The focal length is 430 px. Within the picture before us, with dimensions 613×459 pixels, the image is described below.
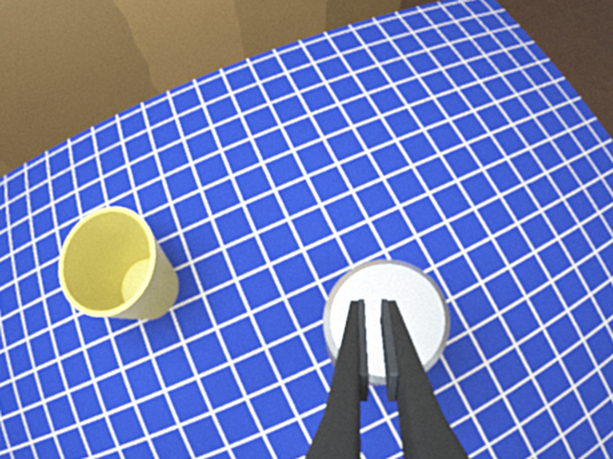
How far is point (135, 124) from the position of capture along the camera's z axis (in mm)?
413

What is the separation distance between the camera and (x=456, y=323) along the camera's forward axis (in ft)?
1.07

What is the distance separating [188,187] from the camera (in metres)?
0.38

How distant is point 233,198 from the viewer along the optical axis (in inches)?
14.82

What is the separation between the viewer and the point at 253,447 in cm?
30.1

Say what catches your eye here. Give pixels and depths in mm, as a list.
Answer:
- can (412,300): 214 mm
- cup (116,267): 339 mm

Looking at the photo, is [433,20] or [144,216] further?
[433,20]

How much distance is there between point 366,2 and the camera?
2.221 feet

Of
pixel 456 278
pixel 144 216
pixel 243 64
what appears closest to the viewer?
pixel 456 278

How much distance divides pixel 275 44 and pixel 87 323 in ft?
1.79

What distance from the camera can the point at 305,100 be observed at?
41.0 cm

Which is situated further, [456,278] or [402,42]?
[402,42]

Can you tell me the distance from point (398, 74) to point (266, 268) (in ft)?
0.78

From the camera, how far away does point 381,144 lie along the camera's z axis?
1.272ft

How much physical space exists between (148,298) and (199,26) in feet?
1.54

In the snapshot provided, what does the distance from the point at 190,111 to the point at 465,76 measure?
0.937 feet

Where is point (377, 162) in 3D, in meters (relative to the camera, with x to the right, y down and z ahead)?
(0.063, -0.061, 0.381)

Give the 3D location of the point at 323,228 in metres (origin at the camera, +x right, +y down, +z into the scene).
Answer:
(0.014, -0.001, 0.361)
